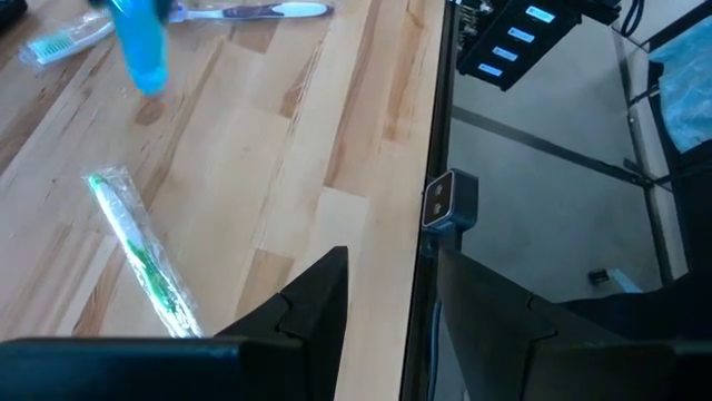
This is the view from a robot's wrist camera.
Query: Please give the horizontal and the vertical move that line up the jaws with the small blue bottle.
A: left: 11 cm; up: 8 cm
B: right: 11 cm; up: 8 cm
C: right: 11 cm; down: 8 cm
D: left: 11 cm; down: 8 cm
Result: A
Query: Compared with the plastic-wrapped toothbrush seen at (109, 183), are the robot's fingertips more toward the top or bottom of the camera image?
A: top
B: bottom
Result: B
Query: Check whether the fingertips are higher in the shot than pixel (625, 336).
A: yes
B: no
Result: A
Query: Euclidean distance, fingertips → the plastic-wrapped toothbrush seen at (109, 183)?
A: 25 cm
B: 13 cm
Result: A
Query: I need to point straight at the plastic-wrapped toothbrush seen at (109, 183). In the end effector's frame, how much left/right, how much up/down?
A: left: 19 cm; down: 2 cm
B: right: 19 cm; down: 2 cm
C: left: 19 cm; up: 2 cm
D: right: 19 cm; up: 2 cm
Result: A
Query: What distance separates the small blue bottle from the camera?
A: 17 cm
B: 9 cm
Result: A
